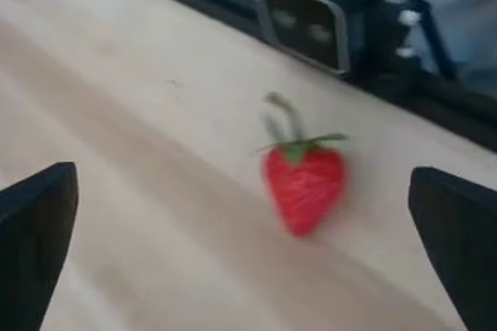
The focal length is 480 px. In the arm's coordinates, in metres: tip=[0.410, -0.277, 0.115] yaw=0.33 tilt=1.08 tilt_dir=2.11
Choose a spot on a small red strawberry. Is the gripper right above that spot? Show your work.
Small red strawberry: pixel (305, 168)
Going straight down, the gripper lands at: (320, 298)
Gap right in the picture: about 0.006 m, after correcting for the viewing angle (in raw pixels, the point is left of the landing spot)
Gap up in the picture: about 0.036 m
Picture right, in the arm's axes = (cos(yaw), sin(yaw)) = (cos(0.33), sin(0.33)) = (0.946, 0.324)
Picture up, in the arm's axes = (-sin(yaw), cos(yaw)) = (-0.324, 0.946)
Move = gap right * picture right + gap up * picture up = 0.006 * (0.946, 0.324) + 0.036 * (-0.324, 0.946) = (-0.006, 0.036) m
Target = tip + move = (0.410, -0.277) + (-0.006, 0.036) = (0.404, -0.241) m
Distance to move = sqrt((-0.006)^2 + 0.036^2) = 0.036 m
Lined up (within 0.02 m)? 0.036 >= 0.02, so no
